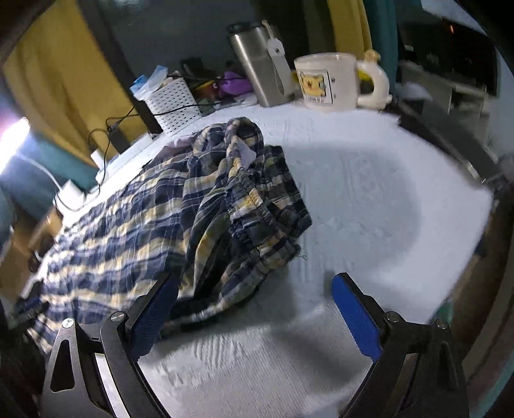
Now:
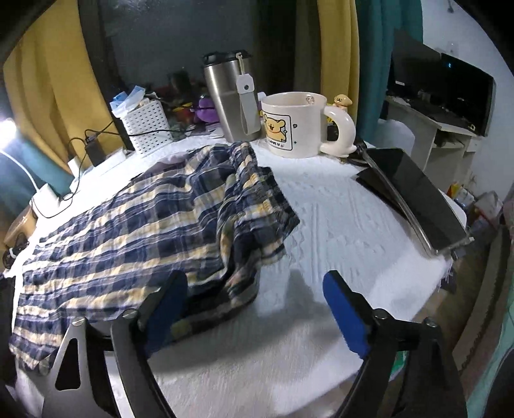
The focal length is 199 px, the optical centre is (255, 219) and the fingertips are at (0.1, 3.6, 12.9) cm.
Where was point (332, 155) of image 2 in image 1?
[369, 108]
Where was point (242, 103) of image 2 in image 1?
[275, 65]
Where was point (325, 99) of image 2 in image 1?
[354, 57]
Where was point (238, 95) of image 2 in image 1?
[270, 59]
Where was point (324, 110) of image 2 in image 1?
[357, 65]
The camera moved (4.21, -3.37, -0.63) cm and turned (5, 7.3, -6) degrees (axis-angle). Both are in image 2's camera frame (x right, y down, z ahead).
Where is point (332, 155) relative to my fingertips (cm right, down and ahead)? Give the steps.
Match in image 1: (369, 108)
Lens distortion: too large to triangulate
Depth ~ 25.7 cm
Right of the camera ~ 11.0 cm
Down from the camera ~ -9.1 cm
From the fingertips = (right, down, depth) - fingertips = (11.0, -9.1, 25.7) - (0.1, 3.6, 12.9) = (10.9, -12.7, 12.8) cm
Between the fingers? no
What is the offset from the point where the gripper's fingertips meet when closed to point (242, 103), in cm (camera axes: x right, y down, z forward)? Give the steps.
Match in image 1: (275, 65)
Lens distortion: too large to triangulate
Depth ~ 26.3 cm
Right of the camera ~ -1.9 cm
Down from the camera ~ -17.6 cm
From the fingertips = (right, down, depth) - fingertips = (-1.9, -17.6, 26.3) - (0.1, 3.6, 12.9) = (-2.0, -21.2, 13.4) cm
Between the fingers? no
